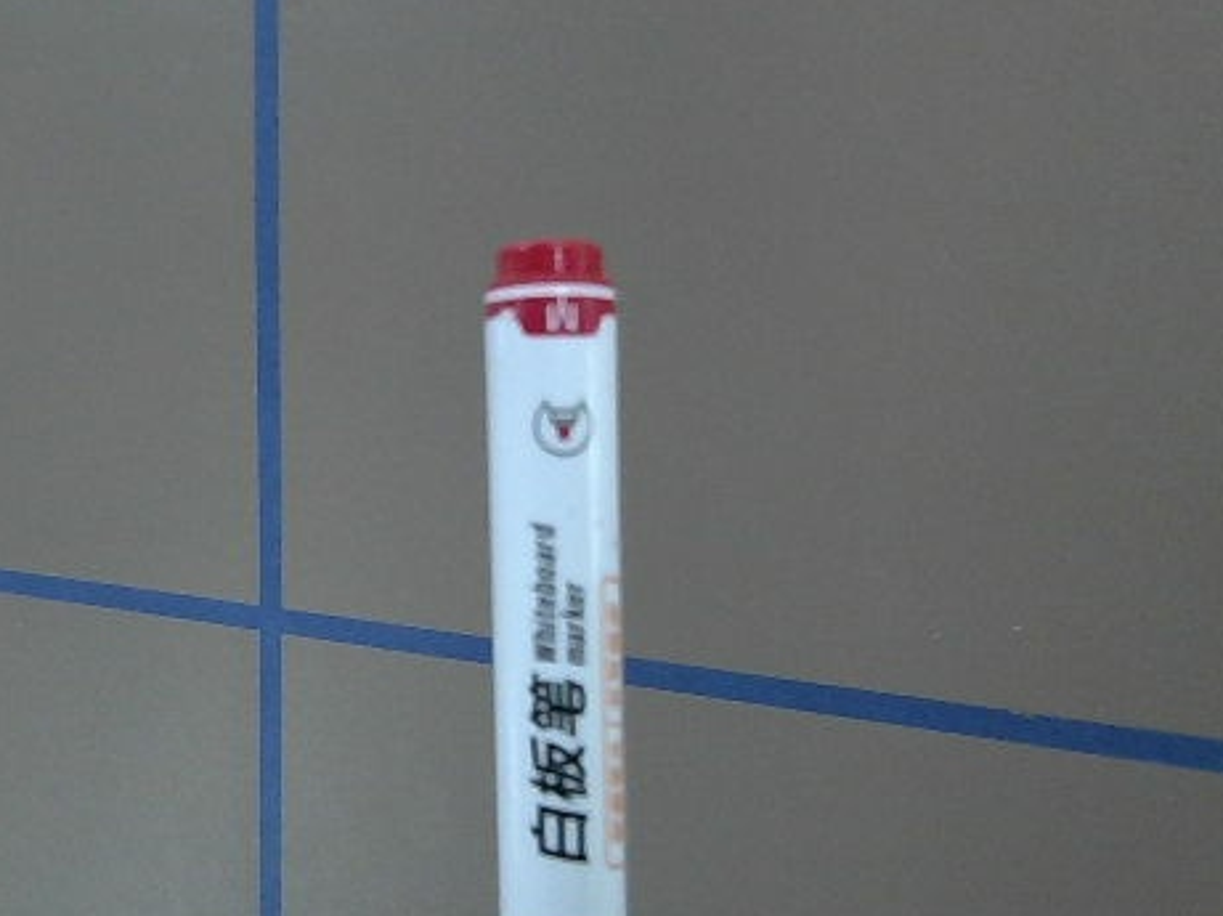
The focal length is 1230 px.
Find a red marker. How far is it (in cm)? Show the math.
Pixel: (550, 718)
Edge pixels: (494, 678), (621, 676)
Span in pixels = sqrt((621 - 494)^2 + (678 - 676)^2) = 127 px
True span ≈ 1.4 cm
Depth = focal length * true span / span in pixels = 1230 * 1.4 / 127 = 13.6 cm
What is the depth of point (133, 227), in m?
0.474
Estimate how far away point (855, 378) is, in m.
0.381
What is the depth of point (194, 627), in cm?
49.0
